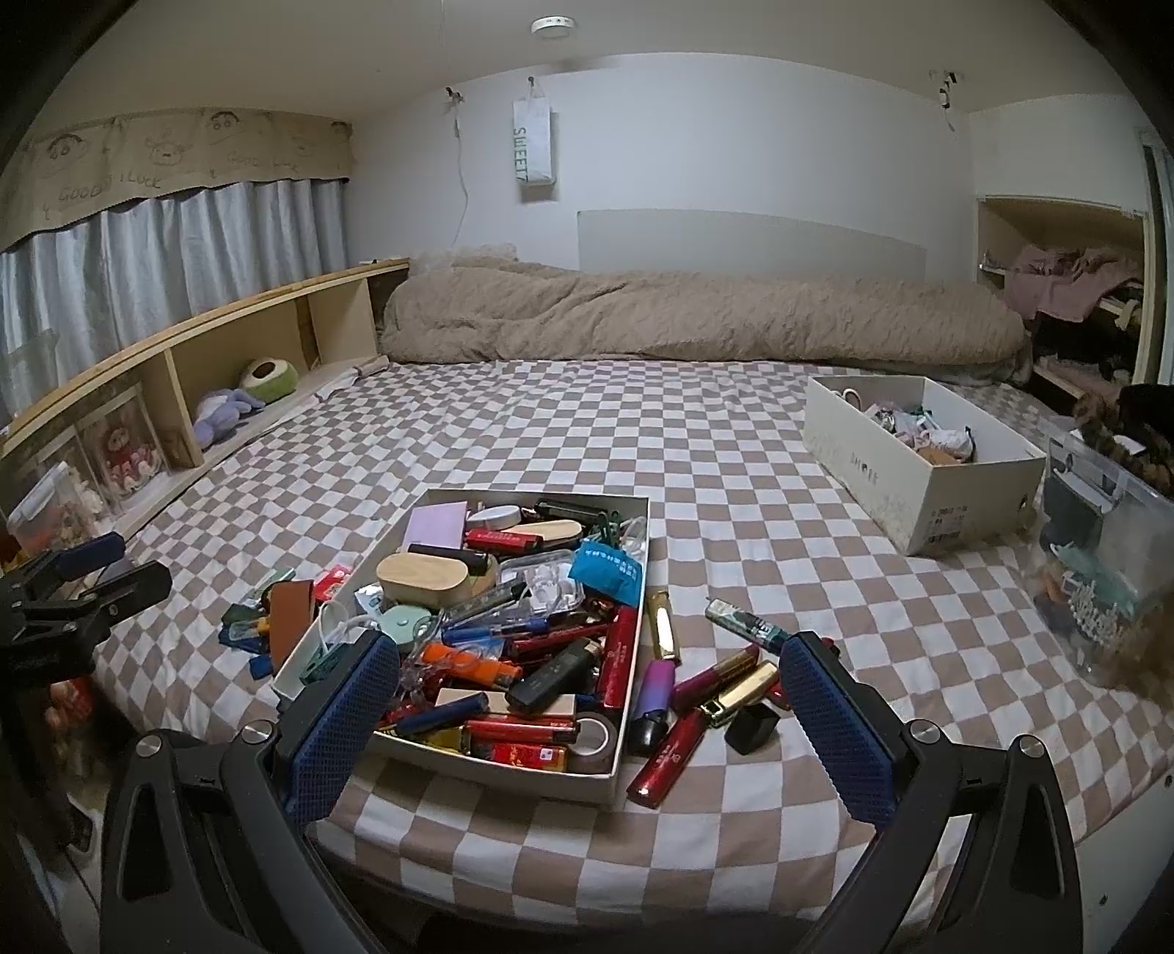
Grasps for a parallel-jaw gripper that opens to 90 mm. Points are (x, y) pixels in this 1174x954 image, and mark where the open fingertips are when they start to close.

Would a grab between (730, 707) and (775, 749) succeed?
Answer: Yes

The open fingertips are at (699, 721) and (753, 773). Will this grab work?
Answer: No

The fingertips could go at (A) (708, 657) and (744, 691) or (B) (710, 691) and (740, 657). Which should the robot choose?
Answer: A

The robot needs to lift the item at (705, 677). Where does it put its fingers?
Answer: [[703, 663], [732, 696]]

